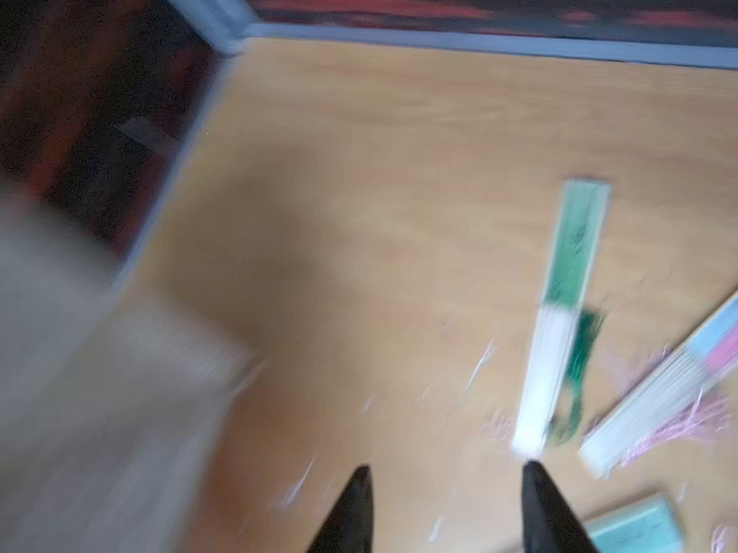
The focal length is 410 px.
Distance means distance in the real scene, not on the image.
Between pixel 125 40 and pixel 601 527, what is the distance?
678mm

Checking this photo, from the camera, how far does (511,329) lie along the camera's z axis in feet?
1.116

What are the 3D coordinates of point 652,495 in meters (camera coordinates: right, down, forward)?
(0.198, 0.143, 0.265)

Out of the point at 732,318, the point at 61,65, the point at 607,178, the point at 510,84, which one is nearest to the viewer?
the point at 732,318

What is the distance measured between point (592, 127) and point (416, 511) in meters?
0.354

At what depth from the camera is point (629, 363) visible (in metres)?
0.292

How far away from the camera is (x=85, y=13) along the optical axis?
0.495 m

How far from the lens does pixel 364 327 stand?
1.334 feet

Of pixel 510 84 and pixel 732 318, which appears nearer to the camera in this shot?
pixel 732 318

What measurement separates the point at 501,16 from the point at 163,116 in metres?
0.461

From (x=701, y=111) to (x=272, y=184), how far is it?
1.505ft

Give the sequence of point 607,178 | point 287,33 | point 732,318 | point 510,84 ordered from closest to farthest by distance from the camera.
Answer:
point 732,318, point 607,178, point 510,84, point 287,33

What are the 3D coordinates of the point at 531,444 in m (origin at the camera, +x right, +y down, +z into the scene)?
(0.128, 0.121, 0.309)

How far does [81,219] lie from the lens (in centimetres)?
56.4

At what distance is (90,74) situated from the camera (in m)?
0.518

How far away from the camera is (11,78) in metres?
0.466

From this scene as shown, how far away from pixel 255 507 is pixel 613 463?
1.007ft

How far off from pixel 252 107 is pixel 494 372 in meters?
0.465

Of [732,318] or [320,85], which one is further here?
[320,85]

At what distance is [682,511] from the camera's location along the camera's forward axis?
0.839ft

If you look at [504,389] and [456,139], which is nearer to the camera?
[504,389]

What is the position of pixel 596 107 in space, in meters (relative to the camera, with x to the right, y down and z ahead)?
(0.222, -0.154, 0.361)

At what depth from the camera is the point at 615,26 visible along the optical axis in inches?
14.25
